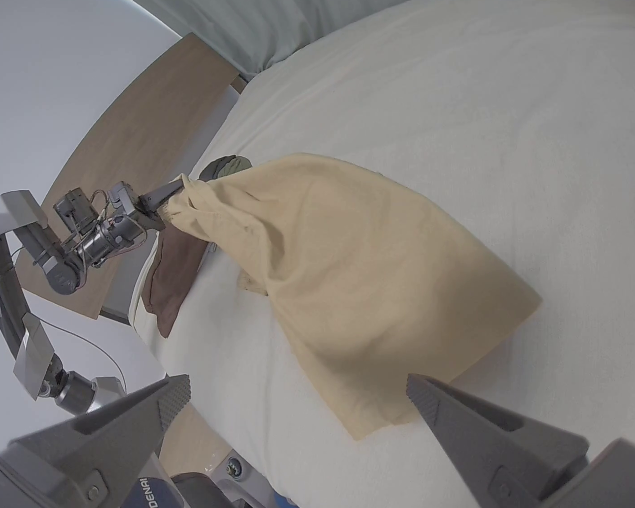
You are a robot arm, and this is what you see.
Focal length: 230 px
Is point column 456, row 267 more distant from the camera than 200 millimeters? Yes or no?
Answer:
No
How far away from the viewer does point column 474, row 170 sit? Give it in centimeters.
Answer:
23.8 centimeters
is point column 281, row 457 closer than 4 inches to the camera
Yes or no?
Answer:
No
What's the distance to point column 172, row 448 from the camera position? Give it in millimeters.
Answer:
882 millimeters
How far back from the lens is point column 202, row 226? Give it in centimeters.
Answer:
29.1 centimeters
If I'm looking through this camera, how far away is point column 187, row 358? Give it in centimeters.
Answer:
39.6 centimeters
